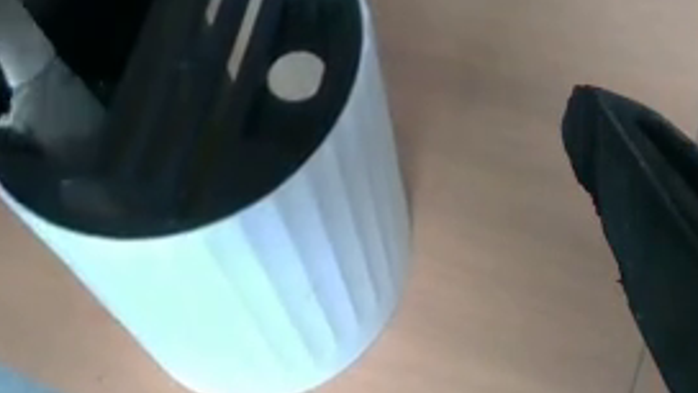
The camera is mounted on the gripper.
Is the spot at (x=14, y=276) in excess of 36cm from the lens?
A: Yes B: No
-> A
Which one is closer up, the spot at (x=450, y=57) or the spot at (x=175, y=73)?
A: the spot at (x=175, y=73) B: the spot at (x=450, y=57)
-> A
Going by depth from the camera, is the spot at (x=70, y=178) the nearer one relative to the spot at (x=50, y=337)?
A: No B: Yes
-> B
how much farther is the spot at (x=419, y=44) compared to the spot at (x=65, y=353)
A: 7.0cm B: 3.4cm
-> A
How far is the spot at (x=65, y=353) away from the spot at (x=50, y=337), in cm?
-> 1.5cm
